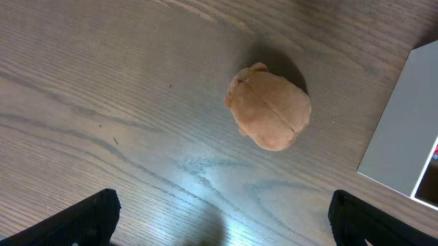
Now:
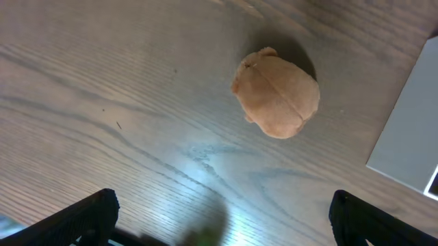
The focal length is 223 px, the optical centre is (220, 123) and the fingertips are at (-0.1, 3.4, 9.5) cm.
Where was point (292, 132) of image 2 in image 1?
[285, 144]
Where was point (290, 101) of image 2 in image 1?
[282, 115]
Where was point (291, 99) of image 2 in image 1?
[283, 113]
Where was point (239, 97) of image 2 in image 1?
[233, 111]
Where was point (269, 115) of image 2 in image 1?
[261, 128]
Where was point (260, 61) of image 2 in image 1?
[252, 76]
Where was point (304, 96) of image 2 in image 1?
[295, 110]
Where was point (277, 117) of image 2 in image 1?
[270, 131]
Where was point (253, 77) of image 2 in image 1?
[245, 92]
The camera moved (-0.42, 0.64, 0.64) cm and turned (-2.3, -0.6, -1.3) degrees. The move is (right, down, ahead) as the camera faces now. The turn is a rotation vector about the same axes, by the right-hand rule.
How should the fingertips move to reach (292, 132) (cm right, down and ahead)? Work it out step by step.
Same point in image 1: (285, 144)
Lens distortion: small
Without the rotation = (285, 144) rotated by (2.3, 0.6, 1.3) degrees = (287, 137)
Shift in x = 287 - 292 = -5 px, too small to triangulate
Depth by eye ≈ 26.0 cm
Right of the camera = (x - centre x) * depth / focal length = (292 - 220) * 26.0 / 223 = 8.4 cm
Down from the camera = (y - centre y) * depth / focal length = (132 - 123) * 26.0 / 223 = 1.0 cm
From the fingertips = (right, down, depth) - fingertips = (8.4, 1.0, 26.0) - (-0.1, 3.4, 9.5) = (8.5, -2.4, 16.5) cm
Is that point where the fingertips would close? no
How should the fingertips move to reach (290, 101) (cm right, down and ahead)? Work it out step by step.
Same point in image 1: (282, 115)
Lens distortion: small
Without the rotation = (282, 115) rotated by (2.3, 0.6, 1.3) degrees = (285, 107)
Shift in y = 107 - 101 = 6 px, too small to triangulate
Depth by eye ≈ 24.2 cm
Right of the camera = (x - centre x) * depth / focal length = (290 - 220) * 24.2 / 223 = 7.6 cm
Down from the camera = (y - centre y) * depth / focal length = (101 - 123) * 24.2 / 223 = -2.4 cm
From the fingertips = (right, down, depth) - fingertips = (7.6, -2.4, 24.2) - (-0.1, 3.4, 9.5) = (7.7, -5.8, 14.7) cm
Is that point where the fingertips would close? no
